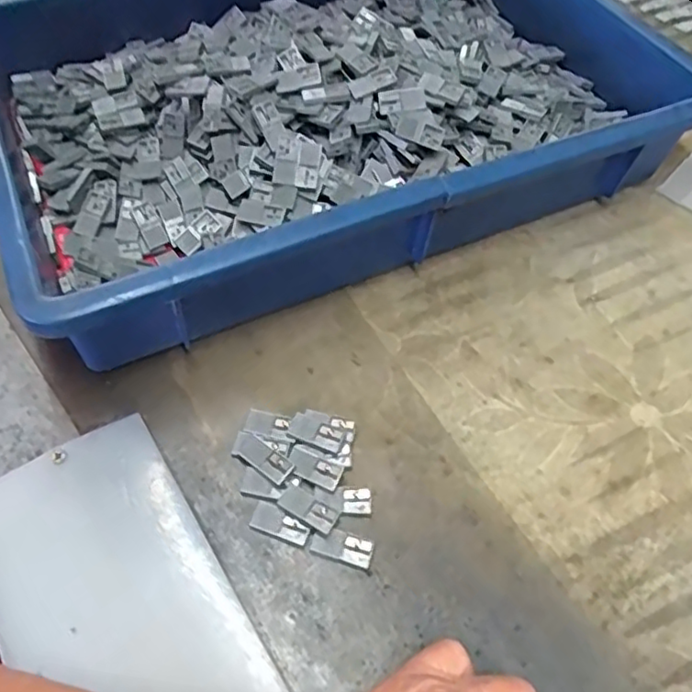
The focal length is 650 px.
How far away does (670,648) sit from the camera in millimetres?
306

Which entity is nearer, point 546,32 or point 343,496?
point 343,496

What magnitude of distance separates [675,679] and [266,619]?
7.01 inches

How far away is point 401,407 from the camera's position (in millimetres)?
365

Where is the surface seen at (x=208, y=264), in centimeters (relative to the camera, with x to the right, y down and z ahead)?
(-6.7, -4.0, 31.0)

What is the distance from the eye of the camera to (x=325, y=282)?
387 mm

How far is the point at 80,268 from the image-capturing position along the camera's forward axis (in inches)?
14.50

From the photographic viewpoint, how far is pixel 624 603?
31.5cm

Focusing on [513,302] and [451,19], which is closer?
[513,302]

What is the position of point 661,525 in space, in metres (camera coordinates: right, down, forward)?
(0.155, 0.088, 0.338)

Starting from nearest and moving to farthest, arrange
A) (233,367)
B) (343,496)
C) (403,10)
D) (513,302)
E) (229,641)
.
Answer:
(229,641) < (343,496) < (233,367) < (513,302) < (403,10)

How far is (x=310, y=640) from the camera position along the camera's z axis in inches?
11.67

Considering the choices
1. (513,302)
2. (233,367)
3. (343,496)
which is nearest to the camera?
(343,496)

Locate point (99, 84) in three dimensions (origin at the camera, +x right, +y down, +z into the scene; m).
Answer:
(-0.166, -0.176, 0.416)

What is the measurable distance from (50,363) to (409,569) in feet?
0.743

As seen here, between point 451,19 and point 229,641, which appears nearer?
point 229,641

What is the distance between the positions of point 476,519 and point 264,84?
0.911 feet

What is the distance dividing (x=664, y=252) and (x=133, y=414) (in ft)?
1.156

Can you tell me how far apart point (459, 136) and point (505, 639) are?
28.5 centimetres

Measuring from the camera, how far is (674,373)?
0.387 metres

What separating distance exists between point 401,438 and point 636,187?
10.61 inches

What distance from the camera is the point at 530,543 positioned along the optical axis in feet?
1.076

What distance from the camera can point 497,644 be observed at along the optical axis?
30.1cm
